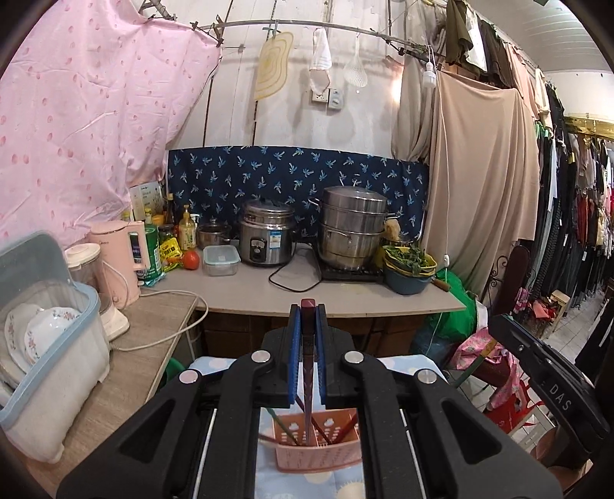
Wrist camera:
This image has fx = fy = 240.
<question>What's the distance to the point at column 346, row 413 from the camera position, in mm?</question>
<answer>306 mm</answer>
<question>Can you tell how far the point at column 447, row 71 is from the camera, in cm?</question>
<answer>88.4 cm</answer>
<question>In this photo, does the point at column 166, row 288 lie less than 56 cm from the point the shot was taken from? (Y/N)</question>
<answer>N</answer>
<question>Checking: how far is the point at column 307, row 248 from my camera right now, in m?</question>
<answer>1.285 m</answer>
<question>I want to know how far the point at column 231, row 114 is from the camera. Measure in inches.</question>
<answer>43.1 in</answer>
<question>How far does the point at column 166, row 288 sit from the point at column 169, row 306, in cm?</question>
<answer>16.6 cm</answer>
